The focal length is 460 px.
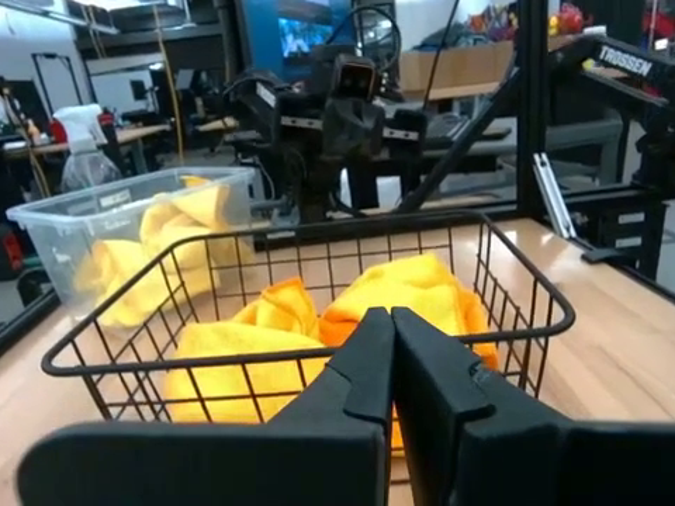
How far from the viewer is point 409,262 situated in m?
0.41

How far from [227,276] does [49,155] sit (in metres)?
4.42

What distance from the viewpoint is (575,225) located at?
780 millimetres

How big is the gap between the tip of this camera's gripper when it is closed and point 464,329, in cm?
21.4

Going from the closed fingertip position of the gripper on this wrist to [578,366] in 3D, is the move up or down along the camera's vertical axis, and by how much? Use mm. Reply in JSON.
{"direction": "down", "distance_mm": 76}

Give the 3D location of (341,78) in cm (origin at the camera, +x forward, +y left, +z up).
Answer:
(55.2, -0.5, 21.1)

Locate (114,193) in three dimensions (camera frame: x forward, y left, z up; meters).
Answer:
(0.655, 0.316, 0.085)

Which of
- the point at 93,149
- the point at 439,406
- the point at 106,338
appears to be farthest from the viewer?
the point at 93,149

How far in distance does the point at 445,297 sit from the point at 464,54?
7.630 feet

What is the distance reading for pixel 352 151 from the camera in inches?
20.40

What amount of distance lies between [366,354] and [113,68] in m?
5.72

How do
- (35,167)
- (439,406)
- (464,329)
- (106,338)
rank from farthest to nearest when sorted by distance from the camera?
(35,167)
(106,338)
(464,329)
(439,406)

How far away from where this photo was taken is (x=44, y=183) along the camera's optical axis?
4052 mm

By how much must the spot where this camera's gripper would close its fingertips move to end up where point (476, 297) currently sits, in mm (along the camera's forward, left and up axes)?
(265, -102, -17)

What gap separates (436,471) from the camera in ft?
0.23

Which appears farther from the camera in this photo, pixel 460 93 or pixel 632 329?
pixel 460 93

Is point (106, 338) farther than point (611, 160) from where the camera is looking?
No

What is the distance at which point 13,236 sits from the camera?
11.470ft

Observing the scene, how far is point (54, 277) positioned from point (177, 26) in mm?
4996

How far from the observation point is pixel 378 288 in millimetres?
359

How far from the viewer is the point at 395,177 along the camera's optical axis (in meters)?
1.19

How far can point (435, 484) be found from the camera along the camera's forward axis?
72mm

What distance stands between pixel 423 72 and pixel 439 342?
8.076 feet

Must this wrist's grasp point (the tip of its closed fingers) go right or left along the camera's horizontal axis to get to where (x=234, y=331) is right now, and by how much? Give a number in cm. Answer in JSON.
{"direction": "left", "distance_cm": 8.8}

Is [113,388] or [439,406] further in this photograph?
[113,388]

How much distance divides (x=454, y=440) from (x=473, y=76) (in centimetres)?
257.3

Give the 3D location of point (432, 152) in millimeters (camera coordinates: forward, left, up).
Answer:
(1110, -232, 245)
